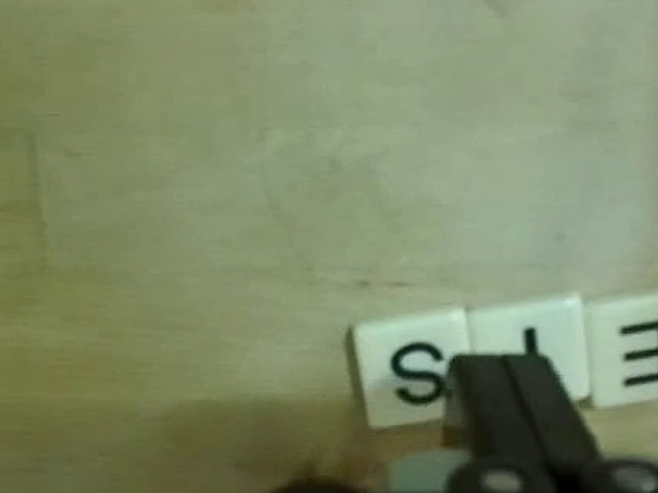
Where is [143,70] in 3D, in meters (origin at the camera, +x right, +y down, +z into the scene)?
(-0.028, -0.027, 0.177)

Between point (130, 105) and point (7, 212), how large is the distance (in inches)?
1.04

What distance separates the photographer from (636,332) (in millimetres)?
193

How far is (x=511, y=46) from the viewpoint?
0.179 m

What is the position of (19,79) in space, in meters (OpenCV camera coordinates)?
(-0.047, -0.025, 0.176)

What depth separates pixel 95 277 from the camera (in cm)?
18.7

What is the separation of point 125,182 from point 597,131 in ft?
0.243

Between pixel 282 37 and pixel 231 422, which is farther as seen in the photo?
pixel 231 422

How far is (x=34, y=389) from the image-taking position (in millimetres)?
193

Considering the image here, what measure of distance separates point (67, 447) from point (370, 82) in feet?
0.264

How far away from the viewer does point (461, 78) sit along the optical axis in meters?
0.180

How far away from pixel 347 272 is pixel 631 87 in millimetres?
53

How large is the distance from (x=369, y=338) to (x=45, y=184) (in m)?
0.058

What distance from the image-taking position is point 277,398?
0.196 meters

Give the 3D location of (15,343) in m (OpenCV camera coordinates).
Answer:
(-0.052, 0.016, 0.190)

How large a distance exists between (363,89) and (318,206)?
2.0 centimetres

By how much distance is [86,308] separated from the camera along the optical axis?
188 mm

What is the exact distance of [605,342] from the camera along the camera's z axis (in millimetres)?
193

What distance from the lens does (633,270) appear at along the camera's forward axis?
0.192 m
